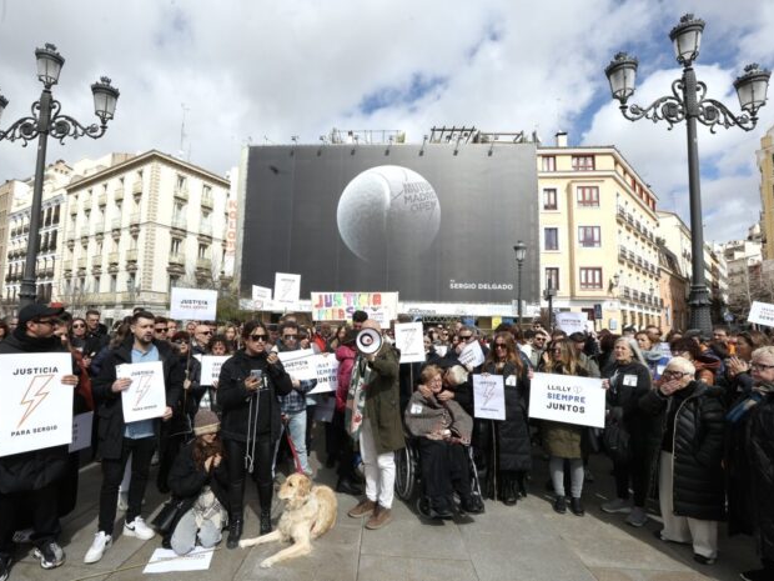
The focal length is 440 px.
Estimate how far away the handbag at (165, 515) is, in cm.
386.6
